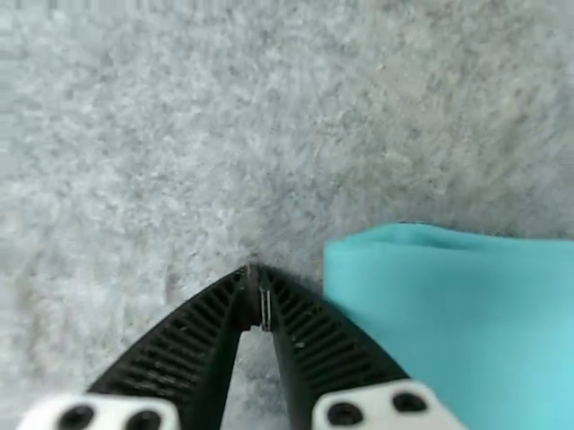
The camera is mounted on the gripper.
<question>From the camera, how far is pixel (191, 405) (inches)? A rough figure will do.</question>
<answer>approx. 3in</answer>
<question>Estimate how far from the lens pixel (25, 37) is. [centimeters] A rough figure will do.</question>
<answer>approx. 12cm</answer>
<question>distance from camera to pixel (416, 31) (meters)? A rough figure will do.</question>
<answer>approx. 0.12m</answer>
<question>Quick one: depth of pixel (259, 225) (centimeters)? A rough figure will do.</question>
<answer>approx. 13cm</answer>
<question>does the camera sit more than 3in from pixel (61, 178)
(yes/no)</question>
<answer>yes</answer>
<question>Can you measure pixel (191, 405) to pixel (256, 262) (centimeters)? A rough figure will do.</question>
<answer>approx. 6cm</answer>
